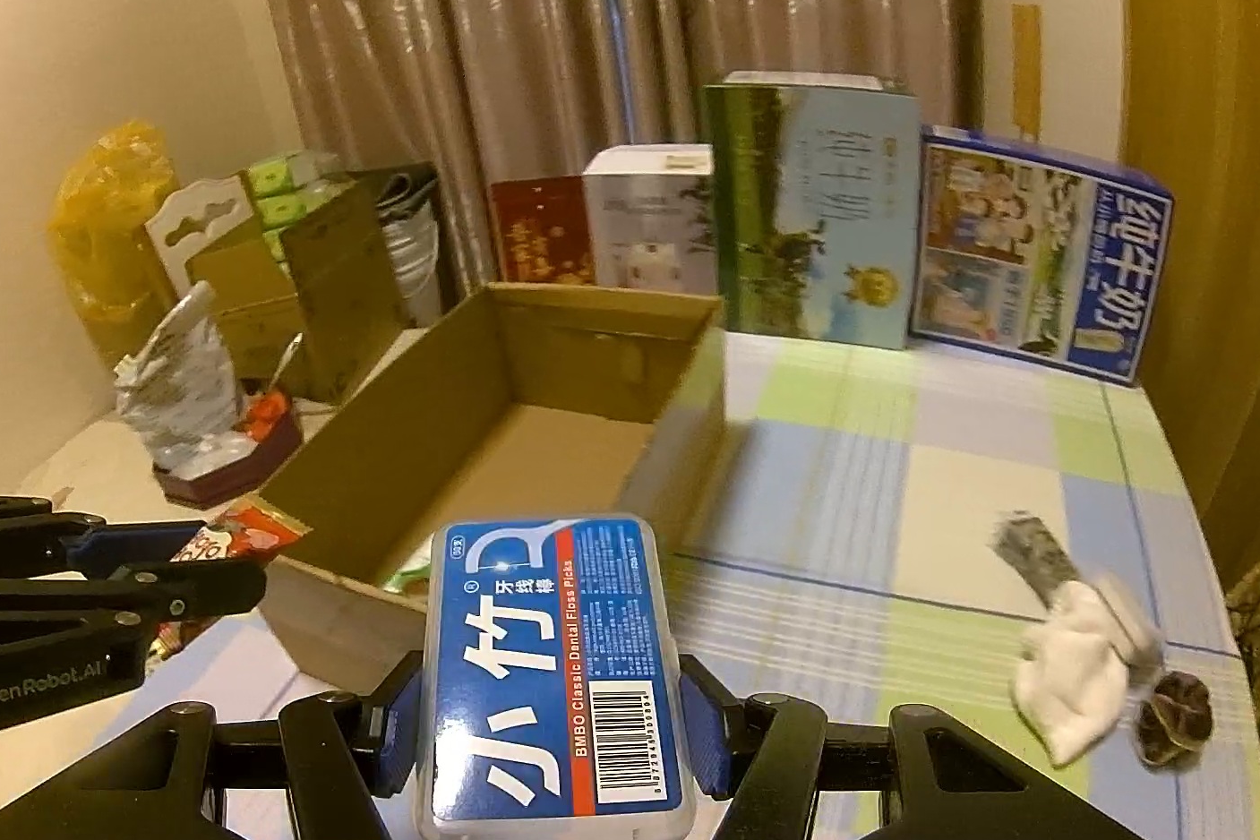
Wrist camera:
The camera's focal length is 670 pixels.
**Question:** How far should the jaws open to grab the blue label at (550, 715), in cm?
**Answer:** 4.2 centimeters

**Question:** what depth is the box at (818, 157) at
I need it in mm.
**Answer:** 524 millimeters

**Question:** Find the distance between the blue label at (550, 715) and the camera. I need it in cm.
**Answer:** 11.4 centimeters

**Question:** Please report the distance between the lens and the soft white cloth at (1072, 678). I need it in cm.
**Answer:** 29.3 centimeters

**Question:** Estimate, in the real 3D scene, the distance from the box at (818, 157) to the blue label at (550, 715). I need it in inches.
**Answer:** 23.6 inches

